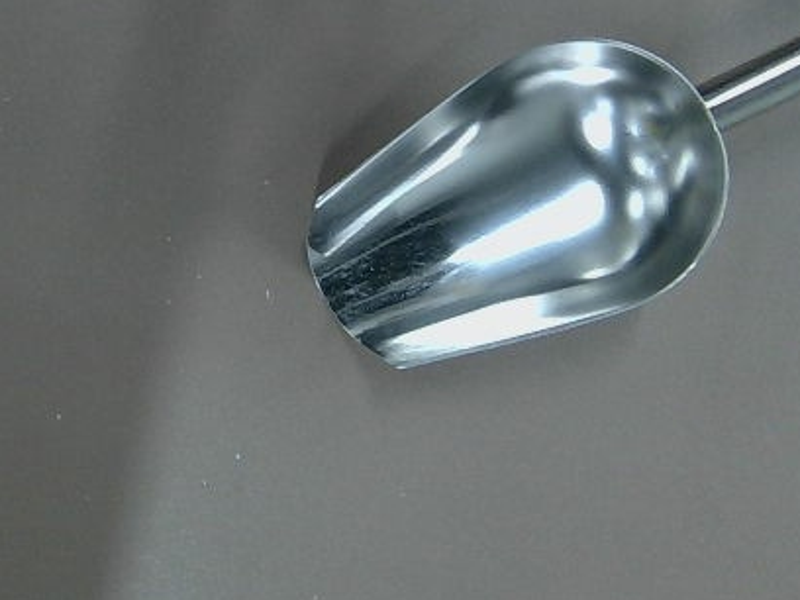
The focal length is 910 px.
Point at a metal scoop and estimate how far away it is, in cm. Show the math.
Location: (553, 195)
Endpoints: (576, 41), (646, 298)
Apparent size = sqrt((646 - 576)^2 + (298 - 41)^2) = 266 px
Actual size ≈ 9.6 cm
Distance from the camera = focal length * actual size / apparent size = 910 * 9.6 / 266 = 32.8 cm
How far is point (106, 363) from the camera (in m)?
0.352
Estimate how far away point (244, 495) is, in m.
0.351
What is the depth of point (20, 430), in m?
0.351
